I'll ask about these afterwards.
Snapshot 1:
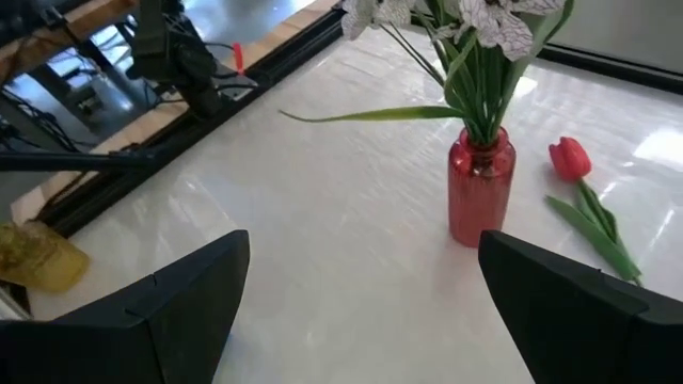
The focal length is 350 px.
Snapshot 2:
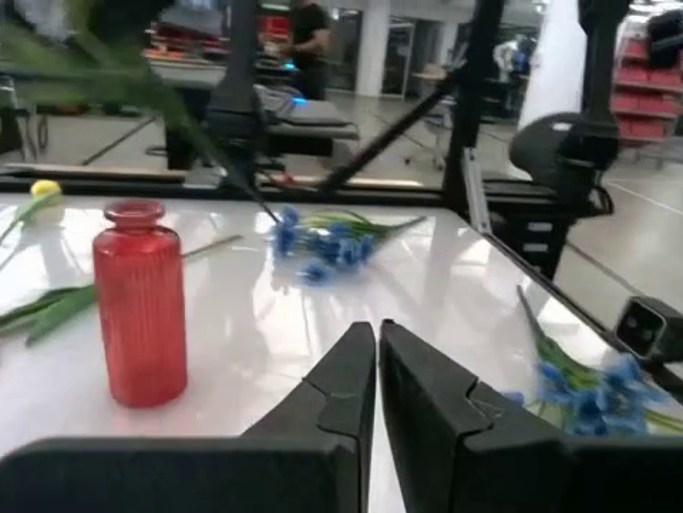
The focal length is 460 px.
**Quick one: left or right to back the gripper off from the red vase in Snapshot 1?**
left

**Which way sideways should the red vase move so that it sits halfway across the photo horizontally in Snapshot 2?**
right

